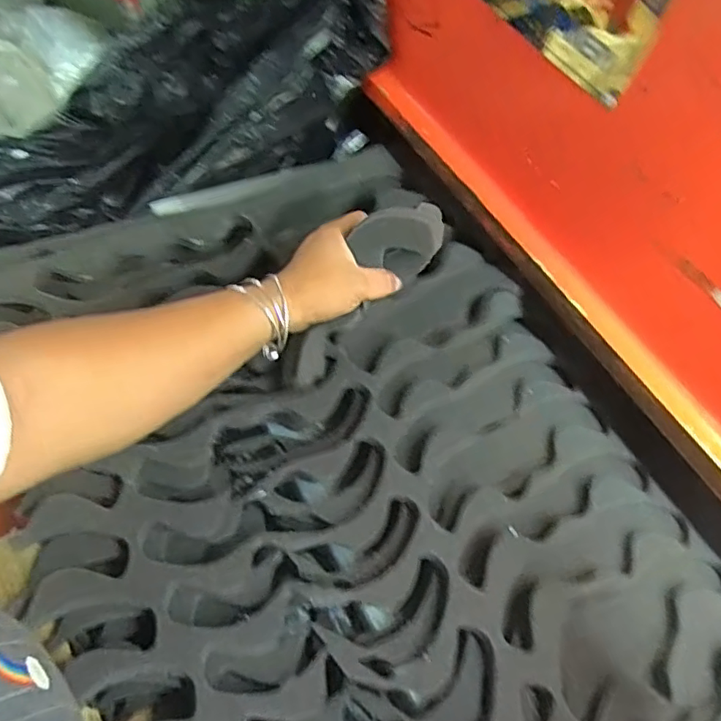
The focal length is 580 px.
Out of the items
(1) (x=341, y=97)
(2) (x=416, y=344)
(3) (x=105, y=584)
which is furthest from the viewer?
(1) (x=341, y=97)

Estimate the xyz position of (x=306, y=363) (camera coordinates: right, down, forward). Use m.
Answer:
(-0.048, 0.001, 0.515)

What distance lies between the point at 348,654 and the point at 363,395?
0.693 feet

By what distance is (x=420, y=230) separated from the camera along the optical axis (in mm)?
469

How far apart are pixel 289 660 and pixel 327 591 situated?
5.3 centimetres

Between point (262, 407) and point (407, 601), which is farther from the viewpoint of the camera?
point (262, 407)

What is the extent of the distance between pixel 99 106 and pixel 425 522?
670 mm

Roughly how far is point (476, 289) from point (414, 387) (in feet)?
0.44

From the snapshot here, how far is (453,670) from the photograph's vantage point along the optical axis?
43.0 centimetres

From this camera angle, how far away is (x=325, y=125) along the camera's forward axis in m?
0.69

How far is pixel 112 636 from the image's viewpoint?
0.43 meters

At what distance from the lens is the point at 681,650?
0.46 metres

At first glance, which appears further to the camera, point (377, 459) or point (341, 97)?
point (341, 97)

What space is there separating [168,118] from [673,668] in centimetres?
77.3

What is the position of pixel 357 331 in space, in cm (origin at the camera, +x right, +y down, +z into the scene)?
(-0.3, -2.8, 55.5)

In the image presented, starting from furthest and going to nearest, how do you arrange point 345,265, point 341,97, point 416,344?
point 341,97, point 416,344, point 345,265

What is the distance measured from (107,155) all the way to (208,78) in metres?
0.19

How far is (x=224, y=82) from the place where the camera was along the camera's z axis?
70.7 cm

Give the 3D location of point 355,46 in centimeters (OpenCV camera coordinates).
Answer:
(-0.6, -34.8, 63.4)

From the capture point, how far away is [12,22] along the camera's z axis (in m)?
1.28

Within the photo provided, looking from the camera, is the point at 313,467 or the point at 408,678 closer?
the point at 408,678

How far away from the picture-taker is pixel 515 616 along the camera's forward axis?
0.45 metres

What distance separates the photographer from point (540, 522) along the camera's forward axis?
491mm
